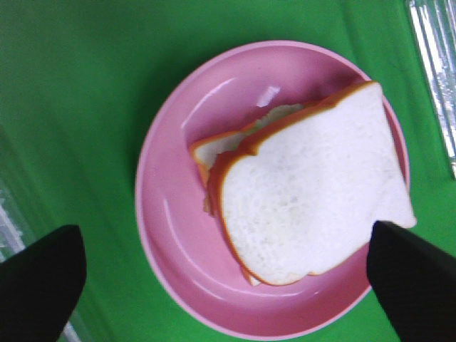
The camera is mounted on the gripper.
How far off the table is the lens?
9.9 inches

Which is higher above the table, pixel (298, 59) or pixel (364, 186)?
pixel (364, 186)

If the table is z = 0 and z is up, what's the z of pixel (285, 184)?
1.9 inches

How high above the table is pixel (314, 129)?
1.9 inches

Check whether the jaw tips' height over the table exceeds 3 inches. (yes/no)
yes

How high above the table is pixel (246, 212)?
1.9 inches

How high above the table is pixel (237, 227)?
1.9 inches

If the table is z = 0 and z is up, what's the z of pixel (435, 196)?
0.0 inches

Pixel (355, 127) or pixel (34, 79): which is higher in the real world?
pixel (355, 127)

